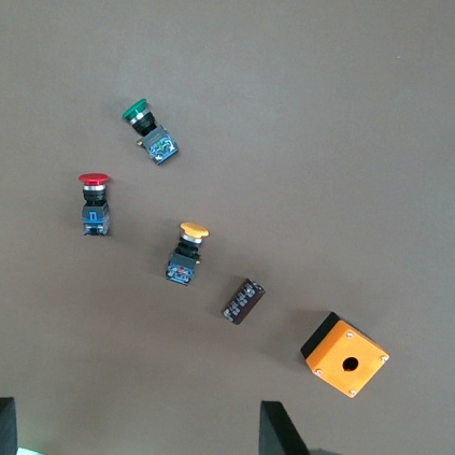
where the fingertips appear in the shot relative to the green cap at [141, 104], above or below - Below.
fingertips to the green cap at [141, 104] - 43cm.
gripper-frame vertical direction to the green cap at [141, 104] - Up.
